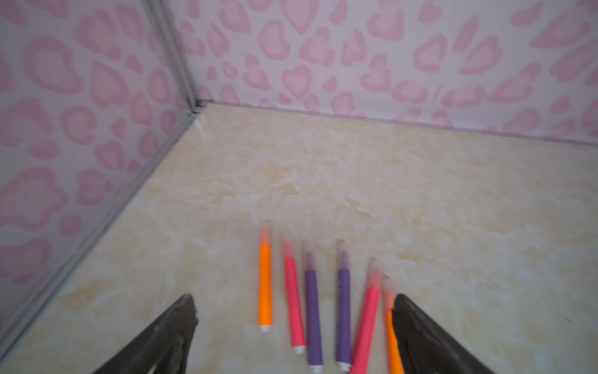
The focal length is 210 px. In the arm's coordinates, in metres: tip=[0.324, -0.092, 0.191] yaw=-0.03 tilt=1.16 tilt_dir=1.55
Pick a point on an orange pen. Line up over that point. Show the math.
Orange pen: pixel (264, 320)
Spot straight below the gripper: (290, 347)
Error right in the picture: about -0.030 m
Error up in the picture: about 0.023 m
Picture right, in the arm's axes = (cos(yaw), sin(yaw)) = (cos(-0.03), sin(-0.03)) = (1.000, -0.030)
Picture up, in the arm's axes = (-sin(yaw), cos(yaw)) = (0.030, 1.000)
Move = error right * picture right + error up * picture up = -0.030 * (1.000, -0.030) + 0.023 * (0.030, 1.000) = (-0.029, 0.024) m
New position = tip + move = (0.324, -0.092) + (-0.029, 0.024) = (0.295, -0.068) m
Distance to move = sqrt((-0.029)^2 + 0.024^2) = 0.038 m
Lined up already (within 0.02 m)? 0.038 >= 0.02, so no
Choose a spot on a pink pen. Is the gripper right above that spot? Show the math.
Pink pen: pixel (296, 321)
Spot straight below the gripper: (290, 347)
Error right in the picture: about 0.006 m
Error up in the picture: about 0.021 m
Picture right, in the arm's axes = (cos(yaw), sin(yaw)) = (cos(-0.03), sin(-0.03)) = (1.000, -0.030)
Picture up, in the arm's axes = (-sin(yaw), cos(yaw)) = (0.030, 1.000)
Move = error right * picture right + error up * picture up = 0.006 * (1.000, -0.030) + 0.021 * (0.030, 1.000) = (0.007, 0.021) m
New position = tip + move = (0.324, -0.092) + (0.007, 0.021) = (0.331, -0.071) m
Distance to move = sqrt(0.007^2 + 0.021^2) = 0.022 m
Lined up (within 0.02 m)? 0.022 >= 0.02, so no
